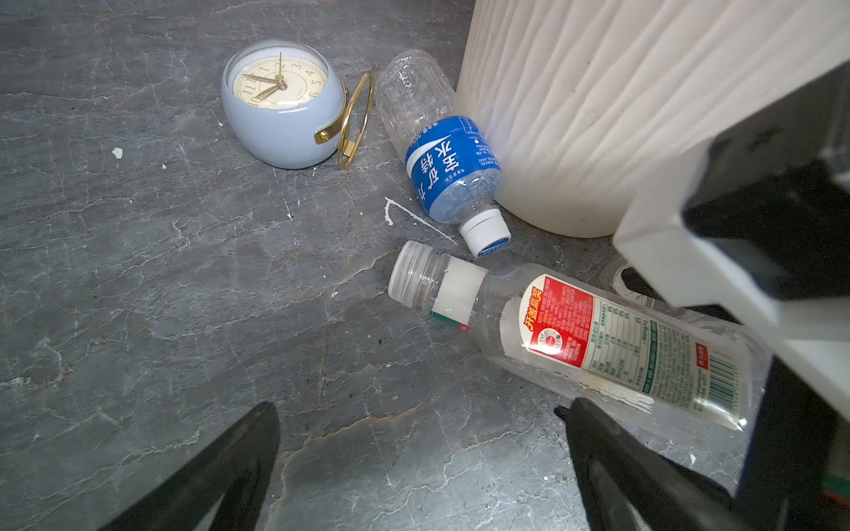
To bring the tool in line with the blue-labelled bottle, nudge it right.
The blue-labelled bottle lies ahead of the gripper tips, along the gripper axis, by 14 centimetres.
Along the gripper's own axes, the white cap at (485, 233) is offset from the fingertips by 4 centimetres to the right, 1 centimetre up and 12 centimetres forward.
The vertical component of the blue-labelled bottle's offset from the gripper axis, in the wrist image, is 4 centimetres up.
